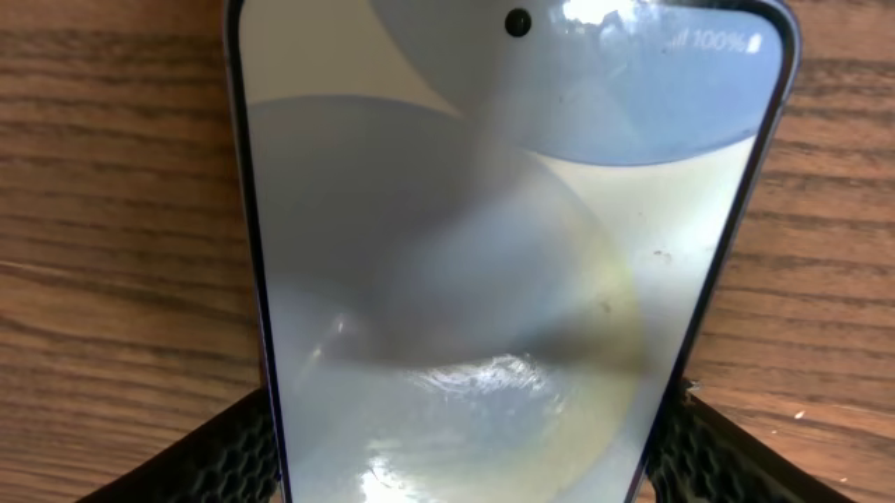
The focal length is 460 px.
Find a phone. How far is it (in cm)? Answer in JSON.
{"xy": [501, 147], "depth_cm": 6.3}
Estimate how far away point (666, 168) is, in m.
0.065
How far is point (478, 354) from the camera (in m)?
0.078
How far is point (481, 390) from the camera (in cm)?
8.2
